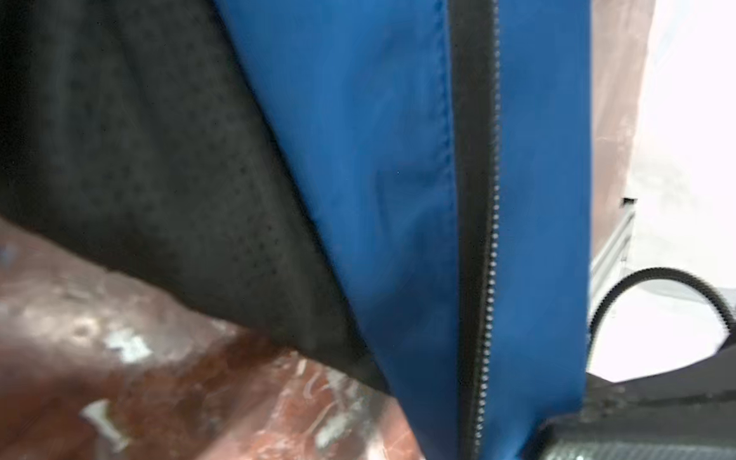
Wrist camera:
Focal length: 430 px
How much distance separates the camera from the point at column 34, row 334? I need it in centimetres. Reply in plain English.
Answer: 7.4 centimeters, roughly.
Does the point at column 390, row 173 sit beyond the 5 centimeters mark from the camera?
Answer: Yes
Can you estimate how far the point at column 424, row 12 is from the point at column 34, row 334? I need it in centimetres. Reply in plain English.
Answer: approx 8.1 centimeters
From this vantage point, how far off is the point at column 573, row 280? I need it in centimetres. Reply in plain English.
Answer: Roughly 8.5 centimeters from the viewpoint.
How far does the point at column 424, row 12 lie from the point of view of this shot? I need it in centimetres. Reply in plain English.
Answer: Approximately 7.3 centimeters.
How far apart, point to point, are the point at column 647, row 378 and the point at column 573, row 280? I need it in centimetres. Reply in plain English.
Answer: Best guess: 3.0 centimeters.
dist the point at column 212, row 177 to the point at column 390, row 173? I need it in centimetres. Reply in plain English.
Answer: I get 3.2 centimeters.
What's the depth to the point at column 212, row 177? I need it in centimetres. Reply in plain English.
Answer: Looks like 7.9 centimeters.
